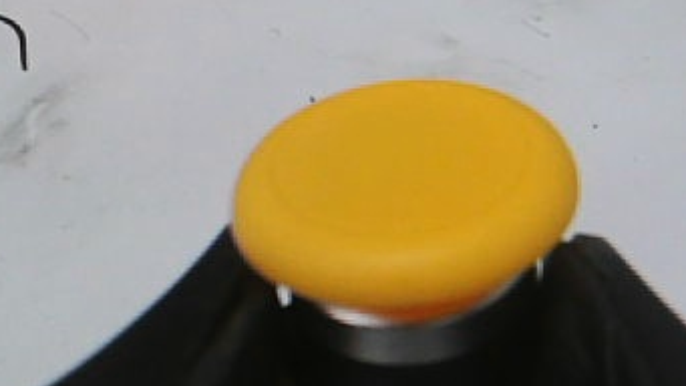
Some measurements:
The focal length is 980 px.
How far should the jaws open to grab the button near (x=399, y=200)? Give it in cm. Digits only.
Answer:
3.6
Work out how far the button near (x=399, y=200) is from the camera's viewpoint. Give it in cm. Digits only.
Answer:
10.1
